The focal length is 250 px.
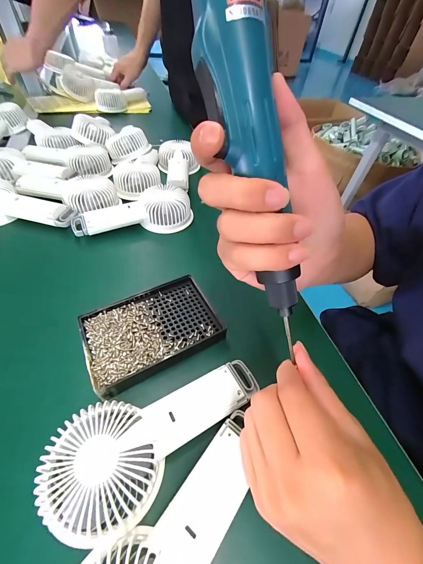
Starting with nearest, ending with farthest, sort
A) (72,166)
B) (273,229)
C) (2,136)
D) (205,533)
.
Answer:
(273,229), (205,533), (72,166), (2,136)

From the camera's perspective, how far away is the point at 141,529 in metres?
0.18

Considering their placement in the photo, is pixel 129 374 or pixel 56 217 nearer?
pixel 129 374

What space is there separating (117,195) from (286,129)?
1.132 ft

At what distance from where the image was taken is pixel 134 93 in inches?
28.57

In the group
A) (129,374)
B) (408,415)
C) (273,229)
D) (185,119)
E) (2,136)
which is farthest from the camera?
(185,119)

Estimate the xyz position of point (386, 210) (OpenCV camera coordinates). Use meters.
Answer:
(0.217, -0.089, 0.305)

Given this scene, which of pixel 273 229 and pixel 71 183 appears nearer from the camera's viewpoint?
pixel 273 229

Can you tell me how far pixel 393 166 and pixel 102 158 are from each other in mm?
1651

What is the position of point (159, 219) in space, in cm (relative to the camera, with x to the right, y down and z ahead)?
(-8.2, -9.9, 38.7)

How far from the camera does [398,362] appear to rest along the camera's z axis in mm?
298

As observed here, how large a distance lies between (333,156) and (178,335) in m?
1.51

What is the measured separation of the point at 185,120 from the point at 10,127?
455mm

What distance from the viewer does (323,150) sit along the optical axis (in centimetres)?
139.0

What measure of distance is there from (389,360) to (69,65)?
3.323 ft

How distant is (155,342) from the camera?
259 mm

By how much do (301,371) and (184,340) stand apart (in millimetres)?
127

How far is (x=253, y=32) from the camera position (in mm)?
133

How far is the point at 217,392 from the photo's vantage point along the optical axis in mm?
225

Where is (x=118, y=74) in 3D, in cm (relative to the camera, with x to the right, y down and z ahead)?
(-28.4, -63.6, 75.4)

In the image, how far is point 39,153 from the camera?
47.3 centimetres

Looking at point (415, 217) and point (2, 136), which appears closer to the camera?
point (415, 217)

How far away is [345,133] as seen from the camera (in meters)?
1.59
